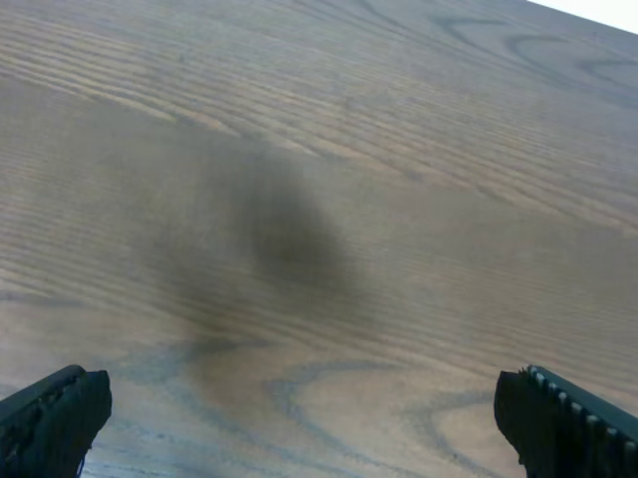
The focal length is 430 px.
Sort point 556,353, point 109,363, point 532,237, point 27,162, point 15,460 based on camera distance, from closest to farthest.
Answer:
point 15,460 < point 109,363 < point 27,162 < point 556,353 < point 532,237

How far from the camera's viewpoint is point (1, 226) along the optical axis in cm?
32.0

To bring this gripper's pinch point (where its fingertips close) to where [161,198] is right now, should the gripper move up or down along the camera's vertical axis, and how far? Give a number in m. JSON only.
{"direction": "up", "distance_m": 0.068}

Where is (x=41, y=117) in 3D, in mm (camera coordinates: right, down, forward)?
(-240, -105, 364)

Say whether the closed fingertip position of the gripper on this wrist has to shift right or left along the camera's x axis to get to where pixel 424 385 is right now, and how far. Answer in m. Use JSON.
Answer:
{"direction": "right", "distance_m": 0.087}

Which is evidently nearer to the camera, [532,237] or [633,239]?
[532,237]

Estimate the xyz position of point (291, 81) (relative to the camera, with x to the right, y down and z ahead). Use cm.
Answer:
(-2.8, -16.2, 44.3)

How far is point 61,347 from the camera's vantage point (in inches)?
11.63

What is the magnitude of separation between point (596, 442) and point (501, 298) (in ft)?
1.137

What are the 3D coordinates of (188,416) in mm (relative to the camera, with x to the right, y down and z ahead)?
(-91, 123, 296)

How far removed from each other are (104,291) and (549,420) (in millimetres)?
313

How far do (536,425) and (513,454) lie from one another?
0.305 meters

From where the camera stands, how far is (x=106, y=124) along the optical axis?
0.376 metres

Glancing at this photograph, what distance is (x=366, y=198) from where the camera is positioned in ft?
1.326

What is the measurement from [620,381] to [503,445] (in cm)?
13.5

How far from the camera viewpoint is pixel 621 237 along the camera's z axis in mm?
456

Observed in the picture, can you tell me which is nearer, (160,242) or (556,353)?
(160,242)

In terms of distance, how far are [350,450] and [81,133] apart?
339 millimetres

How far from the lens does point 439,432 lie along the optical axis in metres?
0.331

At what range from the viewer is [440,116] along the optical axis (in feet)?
1.541

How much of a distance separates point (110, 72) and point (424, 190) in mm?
320

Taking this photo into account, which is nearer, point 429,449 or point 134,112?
point 429,449

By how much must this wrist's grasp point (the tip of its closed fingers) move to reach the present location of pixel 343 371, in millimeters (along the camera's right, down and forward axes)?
(22, 68, 238)

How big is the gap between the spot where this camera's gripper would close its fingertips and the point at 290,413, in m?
0.237

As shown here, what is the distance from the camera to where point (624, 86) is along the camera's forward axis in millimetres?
567

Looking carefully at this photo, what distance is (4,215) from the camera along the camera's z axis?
323mm

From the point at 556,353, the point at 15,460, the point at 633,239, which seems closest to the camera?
the point at 15,460
